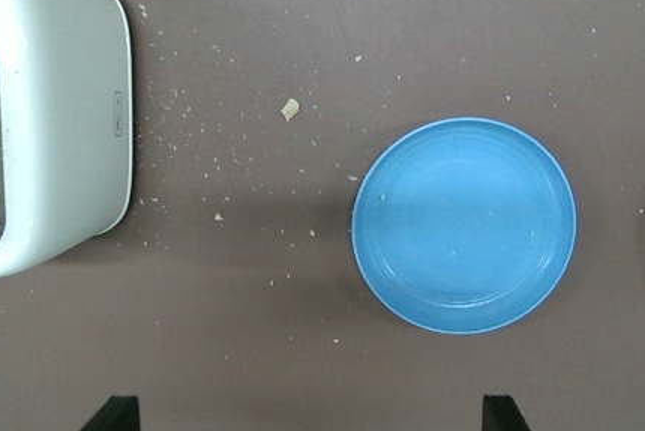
Say whether the white toaster appears up or down from the blue plate at x=465, y=223 in the image.
A: up
B: down
A
Which way must the blue plate at x=465, y=223 move to be centred horizontally in the photo, right or left?
A: left
B: right
A
Which horizontal direction in the frame leads the blue plate at x=465, y=223 to the white toaster?
A: right
B: left
B
